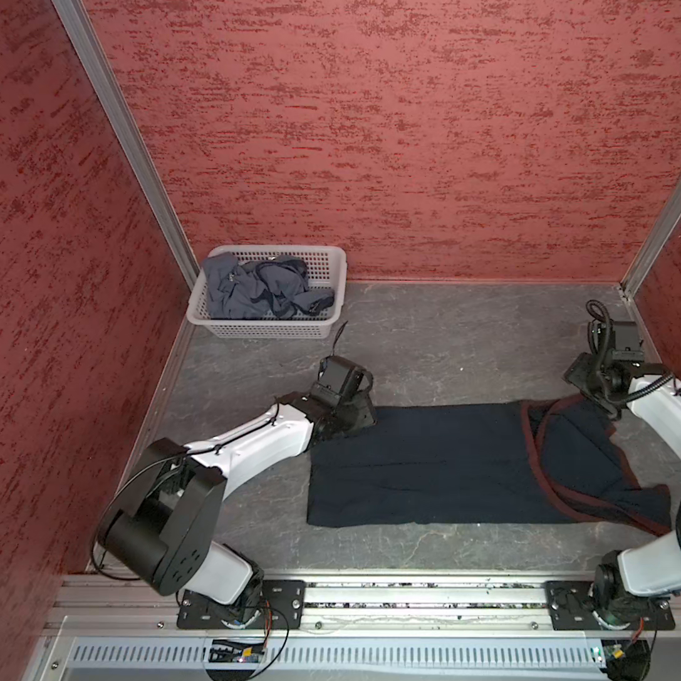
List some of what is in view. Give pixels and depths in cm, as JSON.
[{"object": "navy tank top red trim", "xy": [515, 462], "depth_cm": 89.2}, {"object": "white plastic laundry basket", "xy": [239, 291], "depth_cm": 110.1}, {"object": "aluminium front rail", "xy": [401, 611], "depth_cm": 76.0}, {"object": "grey-blue tank top in basket", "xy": [235, 287], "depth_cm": 111.2}, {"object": "white slotted cable duct", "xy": [287, 656], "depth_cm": 71.3}]
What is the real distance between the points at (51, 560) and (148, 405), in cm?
35.4
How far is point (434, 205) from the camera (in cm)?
107.7
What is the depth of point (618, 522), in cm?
83.4
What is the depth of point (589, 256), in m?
1.211
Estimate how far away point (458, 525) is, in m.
0.840
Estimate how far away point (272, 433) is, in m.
0.567
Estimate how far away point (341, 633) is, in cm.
72.7
